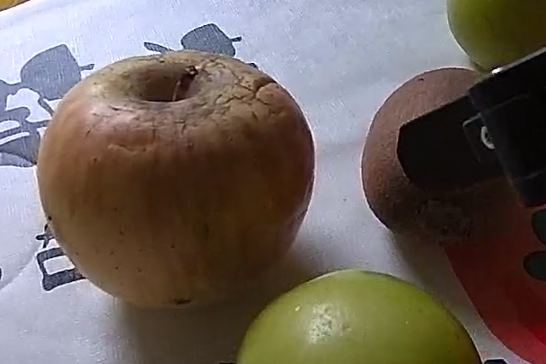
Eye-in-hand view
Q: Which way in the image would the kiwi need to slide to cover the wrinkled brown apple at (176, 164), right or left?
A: left
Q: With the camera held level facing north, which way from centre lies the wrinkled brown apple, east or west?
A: west
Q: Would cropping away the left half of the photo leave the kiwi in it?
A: yes
